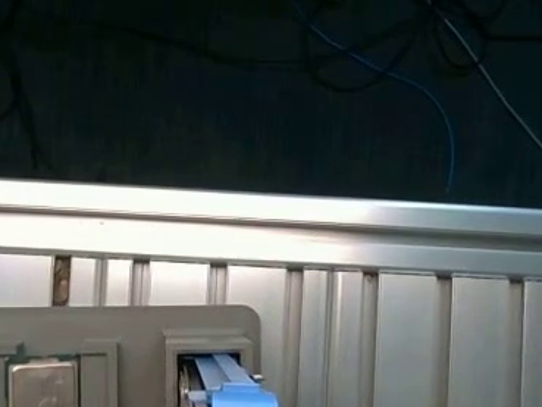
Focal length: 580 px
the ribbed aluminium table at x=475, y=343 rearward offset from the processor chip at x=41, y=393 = 53 mm
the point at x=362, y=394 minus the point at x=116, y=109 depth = -829 mm
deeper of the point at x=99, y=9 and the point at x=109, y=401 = The point at x=99, y=9
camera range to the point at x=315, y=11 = 1214 mm
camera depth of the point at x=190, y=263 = 295 mm
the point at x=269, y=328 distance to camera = 295 mm
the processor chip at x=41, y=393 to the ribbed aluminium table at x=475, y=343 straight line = 222 mm
